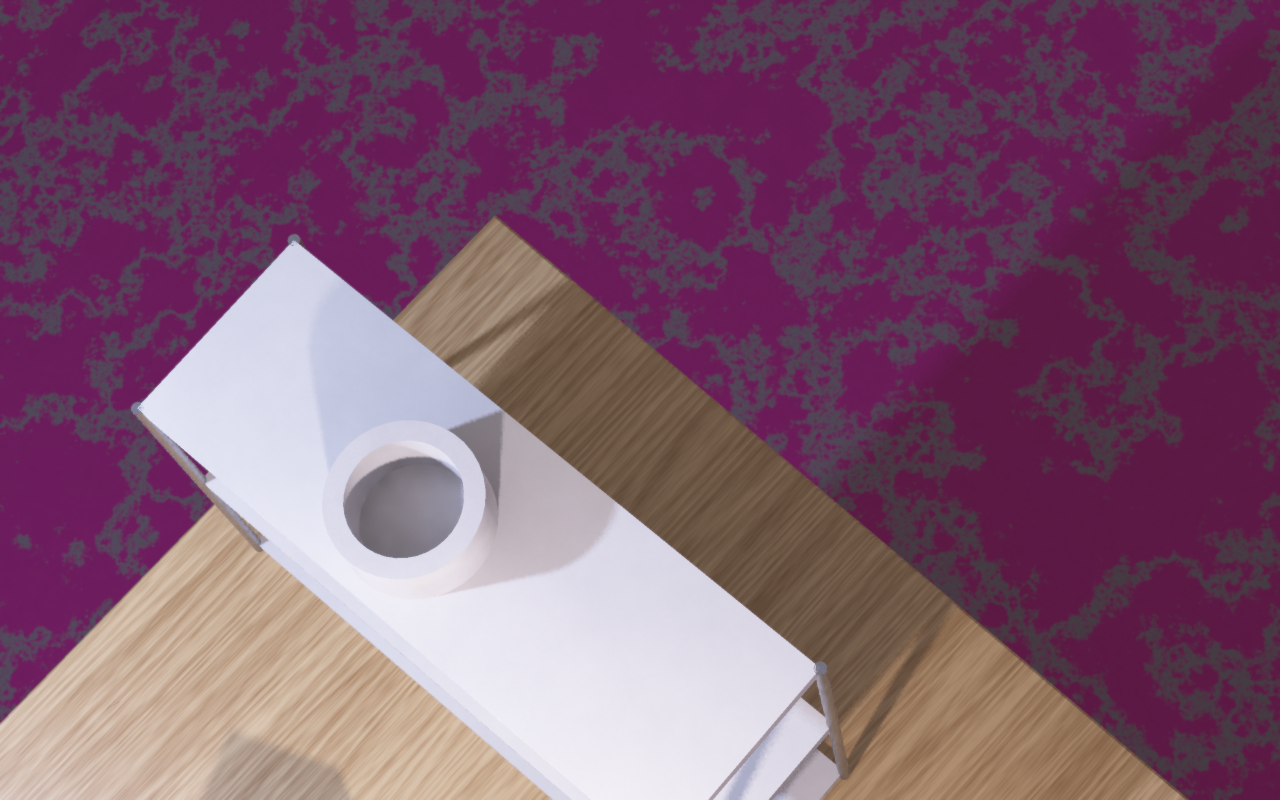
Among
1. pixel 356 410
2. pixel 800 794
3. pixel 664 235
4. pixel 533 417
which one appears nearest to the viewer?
pixel 356 410

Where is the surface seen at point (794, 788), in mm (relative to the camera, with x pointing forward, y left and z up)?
(1997, -111, -279)

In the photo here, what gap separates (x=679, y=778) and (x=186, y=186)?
1.75 metres

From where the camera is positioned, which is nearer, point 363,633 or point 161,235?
point 363,633

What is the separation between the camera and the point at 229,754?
81.33 inches

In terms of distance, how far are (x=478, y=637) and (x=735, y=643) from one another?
0.16 metres

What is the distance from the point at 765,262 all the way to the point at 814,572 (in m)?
1.13

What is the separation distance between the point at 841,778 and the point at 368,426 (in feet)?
1.52

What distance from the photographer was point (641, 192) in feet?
10.50

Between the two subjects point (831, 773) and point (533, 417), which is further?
point (533, 417)

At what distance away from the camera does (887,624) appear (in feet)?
6.70

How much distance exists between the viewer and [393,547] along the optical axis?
1.76 m

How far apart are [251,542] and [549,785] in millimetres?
294

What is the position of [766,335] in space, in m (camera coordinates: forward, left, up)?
(3.127, -0.142, 0.073)

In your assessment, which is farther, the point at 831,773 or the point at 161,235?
the point at 161,235

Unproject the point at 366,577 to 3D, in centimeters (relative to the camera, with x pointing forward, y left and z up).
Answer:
(172.2, 16.9, -11.0)

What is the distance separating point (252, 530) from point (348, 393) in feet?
1.06

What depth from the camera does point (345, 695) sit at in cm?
207.0

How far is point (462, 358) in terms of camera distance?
214.8 cm

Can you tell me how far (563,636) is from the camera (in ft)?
5.66

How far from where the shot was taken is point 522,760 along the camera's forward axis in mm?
2026

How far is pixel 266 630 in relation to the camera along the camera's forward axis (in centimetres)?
209.4

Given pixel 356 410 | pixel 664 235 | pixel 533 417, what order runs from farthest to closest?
1. pixel 664 235
2. pixel 533 417
3. pixel 356 410
